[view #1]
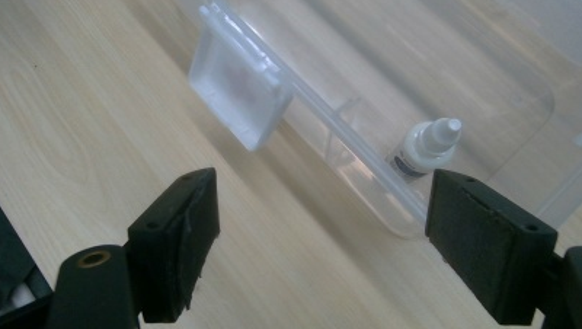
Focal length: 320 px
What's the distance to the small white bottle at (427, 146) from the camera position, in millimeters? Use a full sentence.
The small white bottle at (427, 146) appears at a camera distance of 177 millimetres.
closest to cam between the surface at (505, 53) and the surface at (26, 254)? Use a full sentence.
Looking at the surface at (505, 53) and the surface at (26, 254), the camera sits closer to the surface at (505, 53).
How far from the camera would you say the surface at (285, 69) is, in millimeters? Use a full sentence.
The surface at (285, 69) sits 156 millimetres from the camera.
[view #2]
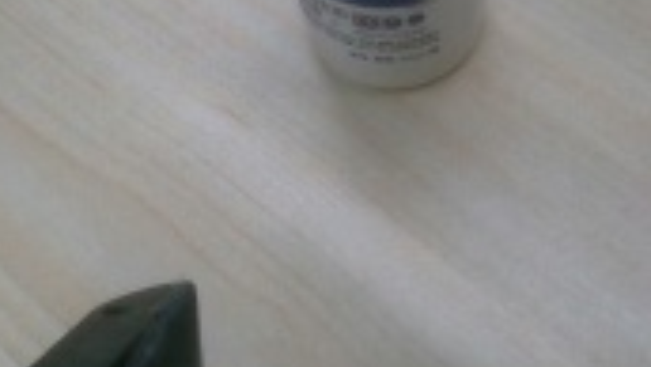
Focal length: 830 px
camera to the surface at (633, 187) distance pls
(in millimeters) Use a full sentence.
From the viewpoint of this photo, the surface at (633, 187) is 128 millimetres away.
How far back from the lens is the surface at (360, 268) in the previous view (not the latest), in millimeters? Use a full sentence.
Relative to the camera, the surface at (360, 268) in the previous view (not the latest) sits at a depth of 227 millimetres.
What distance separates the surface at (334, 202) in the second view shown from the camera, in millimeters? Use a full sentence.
The surface at (334, 202) in the second view shown is at a depth of 135 millimetres.
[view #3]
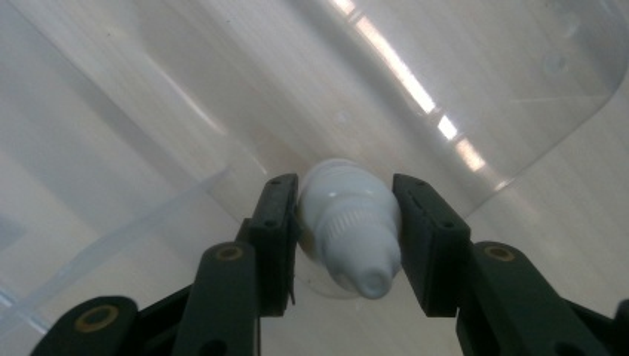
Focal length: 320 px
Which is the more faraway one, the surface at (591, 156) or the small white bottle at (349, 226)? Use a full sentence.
Of the pair the surface at (591, 156) and the small white bottle at (349, 226), the one farther out is the surface at (591, 156).
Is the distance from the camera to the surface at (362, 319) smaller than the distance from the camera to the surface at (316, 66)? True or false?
false
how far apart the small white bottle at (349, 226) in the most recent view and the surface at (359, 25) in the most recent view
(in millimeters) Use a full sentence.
The actual distance between the small white bottle at (349, 226) in the most recent view and the surface at (359, 25) in the most recent view is close to 94 millimetres.
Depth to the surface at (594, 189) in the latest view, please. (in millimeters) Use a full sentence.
As far as I can tell, the surface at (594, 189) in the latest view is 148 millimetres from the camera.
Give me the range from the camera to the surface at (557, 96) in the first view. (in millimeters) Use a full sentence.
Looking through the camera, the surface at (557, 96) in the first view is about 248 millimetres away.
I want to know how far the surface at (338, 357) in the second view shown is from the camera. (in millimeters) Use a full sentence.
The surface at (338, 357) in the second view shown sits 125 millimetres from the camera.
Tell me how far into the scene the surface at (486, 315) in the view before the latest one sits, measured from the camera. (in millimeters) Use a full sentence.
In camera coordinates, the surface at (486, 315) in the view before the latest one has a depth of 124 millimetres.
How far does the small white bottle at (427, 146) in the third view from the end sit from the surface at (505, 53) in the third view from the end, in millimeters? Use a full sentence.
The segment joining the surface at (505, 53) in the third view from the end and the small white bottle at (427, 146) in the third view from the end has a length of 154 millimetres.
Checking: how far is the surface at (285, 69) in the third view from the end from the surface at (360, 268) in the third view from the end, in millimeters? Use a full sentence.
In the real scene, the surface at (285, 69) in the third view from the end and the surface at (360, 268) in the third view from the end are separated by 150 millimetres, point to point.
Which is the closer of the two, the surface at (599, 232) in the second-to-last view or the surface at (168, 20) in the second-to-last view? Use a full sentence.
Comparing the surface at (599, 232) in the second-to-last view and the surface at (168, 20) in the second-to-last view, the smaller distance from the camera belongs to the surface at (599, 232) in the second-to-last view.
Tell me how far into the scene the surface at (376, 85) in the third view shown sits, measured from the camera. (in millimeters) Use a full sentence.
Measured from the camera, the surface at (376, 85) in the third view shown is 138 millimetres away.
